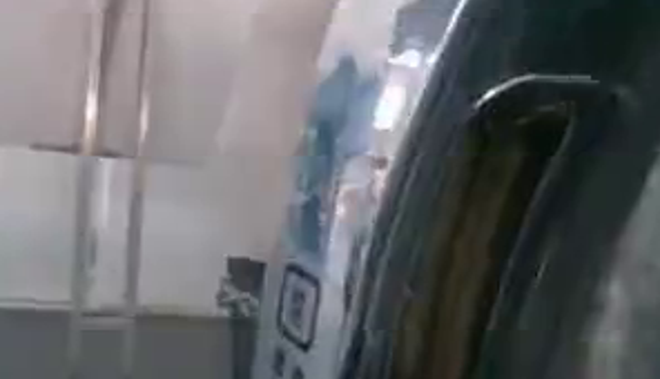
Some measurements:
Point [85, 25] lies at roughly 1.33 m from the camera.
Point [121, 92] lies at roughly 1.40 m from the camera.
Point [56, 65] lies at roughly 1.31 m from the camera.
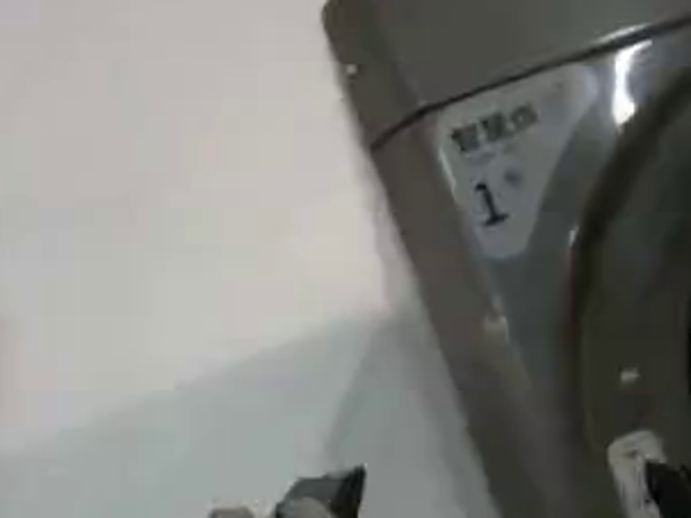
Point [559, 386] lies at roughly 0.46 m from the camera.
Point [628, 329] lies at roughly 0.46 m from the camera.
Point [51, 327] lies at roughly 1.33 m from the camera.
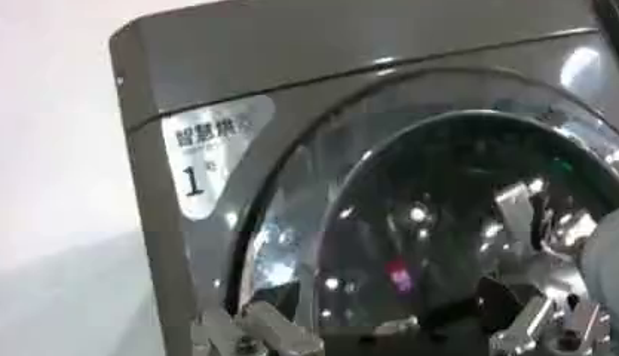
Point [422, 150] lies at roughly 0.54 m from the camera.
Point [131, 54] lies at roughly 0.59 m from the camera.
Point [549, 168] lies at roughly 0.58 m from the camera.
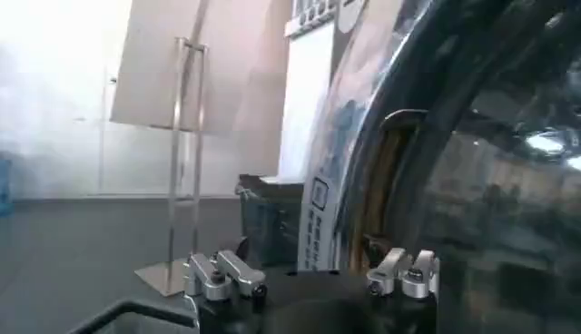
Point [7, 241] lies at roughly 1.57 m from the camera.
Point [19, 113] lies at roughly 2.35 m from the camera.
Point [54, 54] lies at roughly 2.41 m from the camera.
